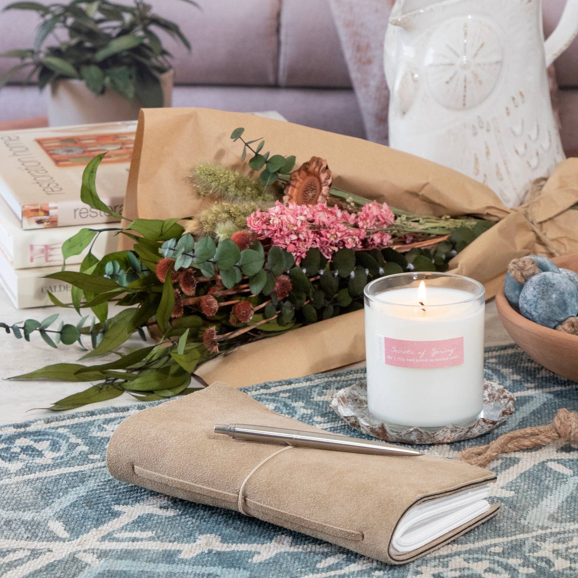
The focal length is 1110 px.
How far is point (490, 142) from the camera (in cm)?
98.3
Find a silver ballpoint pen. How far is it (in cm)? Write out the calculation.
Position in the image: (311, 439)
Edge pixels: (215, 429), (422, 453)
Apparent size = sqrt((422 - 215)**2 + (453 - 429)**2) = 208 px
True size ~ 11.7 cm
Depth = focal length * true size / apparent size = 1110 * 11.7 / 208 = 62.4 cm
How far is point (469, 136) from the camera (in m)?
0.984
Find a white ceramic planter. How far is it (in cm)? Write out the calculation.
Position in the image: (93, 105)
Edge pixels: (48, 107), (171, 97)
Apparent size = sqrt((171 - 48)**2 + (107 - 97)**2) = 123 px
True size ~ 16.1 cm
Depth = focal length * true size / apparent size = 1110 * 16.1 / 123 = 145.3 cm
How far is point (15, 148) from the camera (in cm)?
108.6
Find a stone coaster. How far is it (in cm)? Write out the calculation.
Position in the image: (453, 433)
Edge pixels: (331, 407), (511, 414)
Apparent size = sqrt((511 - 331)**2 + (414 - 407)**2) = 180 px
True size ~ 11.6 cm
Depth = focal length * true size / apparent size = 1110 * 11.6 / 180 = 71.5 cm
